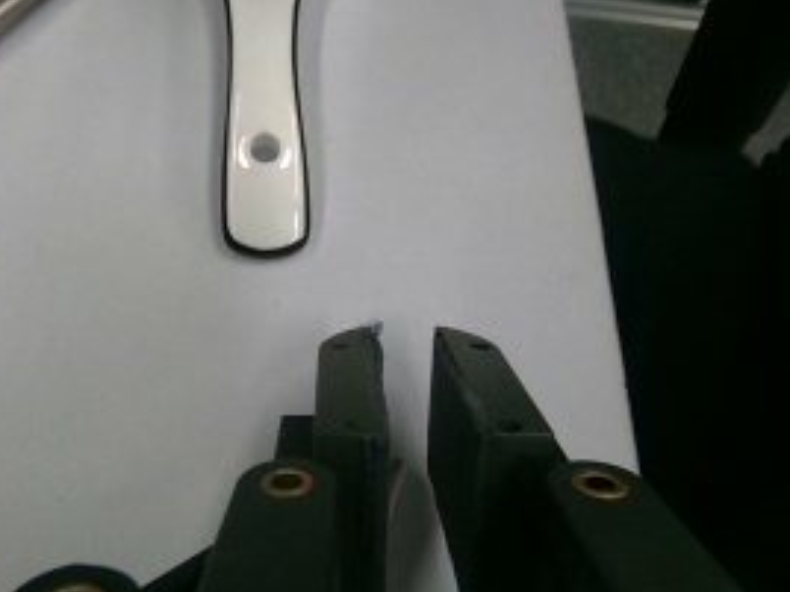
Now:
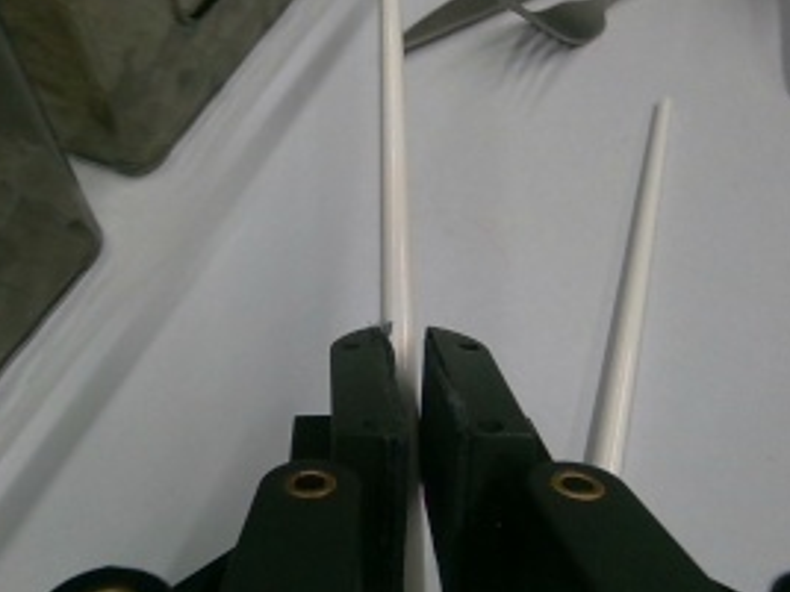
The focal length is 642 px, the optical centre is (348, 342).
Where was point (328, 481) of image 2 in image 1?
on the gripper
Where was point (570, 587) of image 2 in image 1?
on the gripper
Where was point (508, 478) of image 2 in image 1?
on the gripper
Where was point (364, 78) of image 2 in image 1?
out of view
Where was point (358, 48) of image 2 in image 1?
out of view
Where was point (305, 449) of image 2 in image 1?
on the gripper
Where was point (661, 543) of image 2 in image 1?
on the gripper
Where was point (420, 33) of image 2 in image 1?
out of view
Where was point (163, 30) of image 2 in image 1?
out of view
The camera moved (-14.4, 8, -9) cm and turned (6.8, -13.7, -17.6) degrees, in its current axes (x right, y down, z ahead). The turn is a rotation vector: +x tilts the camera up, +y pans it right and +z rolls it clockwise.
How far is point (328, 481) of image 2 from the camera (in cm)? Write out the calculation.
Same point in image 1: it moves with the camera, so can't triangulate
Depth by eye ≈ 7.0 cm
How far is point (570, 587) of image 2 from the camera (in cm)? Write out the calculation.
Same point in image 1: it moves with the camera, so can't triangulate
Depth by eye ≈ 6.0 cm
